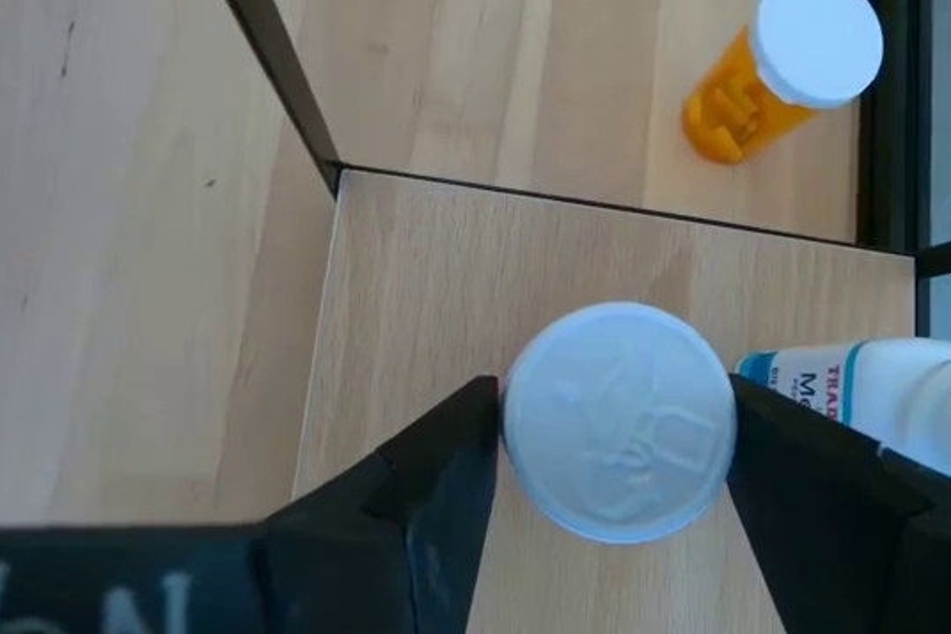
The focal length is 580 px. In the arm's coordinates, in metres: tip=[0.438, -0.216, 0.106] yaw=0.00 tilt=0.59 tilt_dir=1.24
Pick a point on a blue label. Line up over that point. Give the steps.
Blue label: at (845, 384)
Going straight down, the gripper lands at: (605, 411)
Offset right in the image: about 0.059 m
Offset up in the image: about 0.006 m
Image right, in the arm's axes = (cos(yaw), sin(yaw)) = (cos(0.00), sin(0.00)) = (1.000, 0.000)
Image up, in the arm's axes = (-sin(yaw), cos(yaw)) = (0.000, 1.000)
Move = offset right * image right + offset up * image up = 0.059 * (1.000, 0.000) + 0.006 * (0.000, 1.000) = (0.059, 0.006) m
Goal = tip + move = (0.438, -0.216) + (0.059, 0.006) = (0.497, -0.210) m
Length of the move = sqrt(0.059^2 + 0.006^2) = 0.059 m
Lined up before moving (within 0.02 m)? 0.059 >= 0.02, so no
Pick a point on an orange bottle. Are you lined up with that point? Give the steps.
Orange bottle: at (785, 75)
Going straight down, the gripper lands at: (605, 411)
Offset right in the image: about 0.073 m
Offset up in the image: about 0.105 m
Image right, in the arm's axes = (cos(yaw), sin(yaw)) = (cos(0.00), sin(0.00)) = (1.000, 0.000)
Image up, in the arm's axes = (-sin(yaw), cos(yaw)) = (0.000, 1.000)
Move = offset right * image right + offset up * image up = 0.073 * (1.000, 0.000) + 0.105 * (0.000, 1.000) = (0.073, 0.105) m
Goal = tip + move = (0.438, -0.216) + (0.073, 0.105) = (0.511, -0.111) m
Length of the move = sqrt(0.073^2 + 0.105^2) = 0.128 m
Lined up (within 0.02 m)? 0.128 >= 0.02, so no
